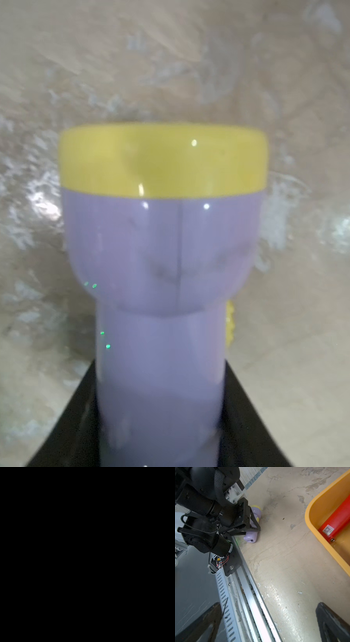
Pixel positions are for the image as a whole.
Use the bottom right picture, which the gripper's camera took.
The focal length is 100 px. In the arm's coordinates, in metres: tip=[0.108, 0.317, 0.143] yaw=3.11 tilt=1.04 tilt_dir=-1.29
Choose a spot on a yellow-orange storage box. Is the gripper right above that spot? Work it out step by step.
Yellow-orange storage box: at (320, 512)
Where the gripper would land: (300, 610)
Error right in the image: about 0.077 m
Error up in the image: about 0.176 m
Image right, in the arm's axes = (cos(yaw), sin(yaw)) = (cos(3.11), sin(3.11)) = (-1.000, 0.032)
Image up, in the arm's axes = (-sin(yaw), cos(yaw)) = (-0.032, -1.000)
Move = error right * image right + error up * image up = 0.077 * (-1.000, 0.032) + 0.176 * (-0.032, -1.000) = (-0.083, -0.174) m
Goal = tip + move = (0.108, 0.317) + (-0.083, -0.174) = (0.025, 0.143) m
Distance to move = sqrt((-0.083)^2 + (-0.174)^2) = 0.193 m
Lined up (within 0.02 m)? 0.193 >= 0.02, so no
